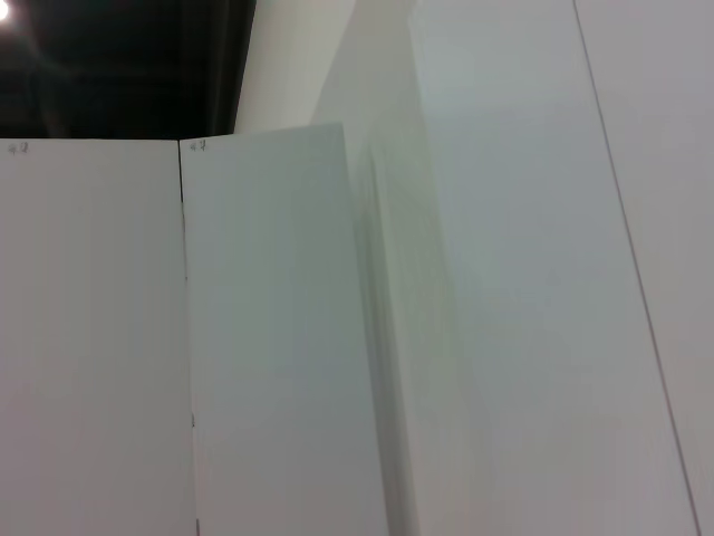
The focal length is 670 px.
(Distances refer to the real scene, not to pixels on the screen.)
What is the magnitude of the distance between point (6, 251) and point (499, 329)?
1.057m

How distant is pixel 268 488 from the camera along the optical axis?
4.429 feet

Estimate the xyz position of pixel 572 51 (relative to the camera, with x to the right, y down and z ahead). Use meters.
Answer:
(0.210, -0.221, 0.688)

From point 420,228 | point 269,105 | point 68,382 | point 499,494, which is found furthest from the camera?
point 269,105

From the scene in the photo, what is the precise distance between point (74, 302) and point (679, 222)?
121.0 centimetres

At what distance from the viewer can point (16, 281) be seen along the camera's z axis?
4.555 feet

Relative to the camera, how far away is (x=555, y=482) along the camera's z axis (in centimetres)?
75.5

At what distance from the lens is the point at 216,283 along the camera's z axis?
1439mm

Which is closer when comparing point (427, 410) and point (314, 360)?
point (427, 410)

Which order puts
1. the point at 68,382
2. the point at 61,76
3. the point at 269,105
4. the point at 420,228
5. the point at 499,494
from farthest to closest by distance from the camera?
the point at 61,76 → the point at 269,105 → the point at 68,382 → the point at 420,228 → the point at 499,494

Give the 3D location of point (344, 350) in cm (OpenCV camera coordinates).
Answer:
(-4.2, 16.3, 138.8)

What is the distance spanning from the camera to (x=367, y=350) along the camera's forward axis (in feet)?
4.602

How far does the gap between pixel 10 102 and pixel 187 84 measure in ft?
4.735

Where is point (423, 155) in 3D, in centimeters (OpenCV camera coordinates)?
(9.4, -18.4, 107.9)

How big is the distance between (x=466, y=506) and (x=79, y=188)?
1039 mm

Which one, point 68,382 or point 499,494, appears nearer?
point 499,494

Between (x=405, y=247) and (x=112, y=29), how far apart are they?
3.875m

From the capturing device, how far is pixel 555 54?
28.27 inches

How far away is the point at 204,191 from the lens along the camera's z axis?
1.493 meters

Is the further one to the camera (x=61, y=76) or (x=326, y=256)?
(x=61, y=76)

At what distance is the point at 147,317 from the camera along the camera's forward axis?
4.667 feet

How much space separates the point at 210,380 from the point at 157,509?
10.54 inches

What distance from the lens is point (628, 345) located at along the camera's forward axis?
62.8 centimetres
